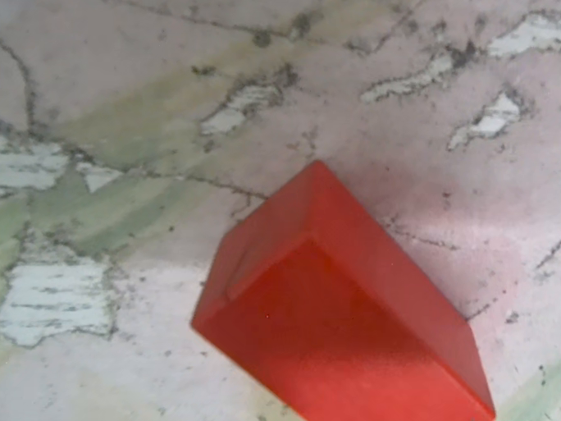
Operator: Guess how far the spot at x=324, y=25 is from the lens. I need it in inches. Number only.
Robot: 4.3
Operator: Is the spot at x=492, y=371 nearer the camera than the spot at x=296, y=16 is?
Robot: no
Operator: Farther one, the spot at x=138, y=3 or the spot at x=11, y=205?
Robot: spot at x=11, y=205
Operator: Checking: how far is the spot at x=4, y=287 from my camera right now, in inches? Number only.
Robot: 5.7
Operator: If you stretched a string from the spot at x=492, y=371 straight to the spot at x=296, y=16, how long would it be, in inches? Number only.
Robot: 4.0
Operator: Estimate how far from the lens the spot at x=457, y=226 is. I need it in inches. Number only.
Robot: 5.0
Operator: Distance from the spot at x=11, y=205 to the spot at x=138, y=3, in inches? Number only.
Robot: 1.9
